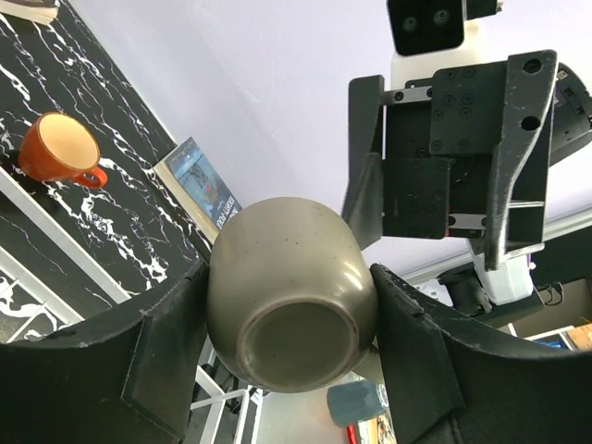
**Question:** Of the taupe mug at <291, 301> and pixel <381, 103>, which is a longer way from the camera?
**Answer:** Pixel <381, 103>

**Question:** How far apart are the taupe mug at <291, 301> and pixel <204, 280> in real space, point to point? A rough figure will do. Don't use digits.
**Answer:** Forty-one millimetres

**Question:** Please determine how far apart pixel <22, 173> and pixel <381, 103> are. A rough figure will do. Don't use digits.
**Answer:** Three hundred fifty-nine millimetres

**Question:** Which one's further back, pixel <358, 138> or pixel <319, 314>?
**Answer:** Pixel <358, 138>

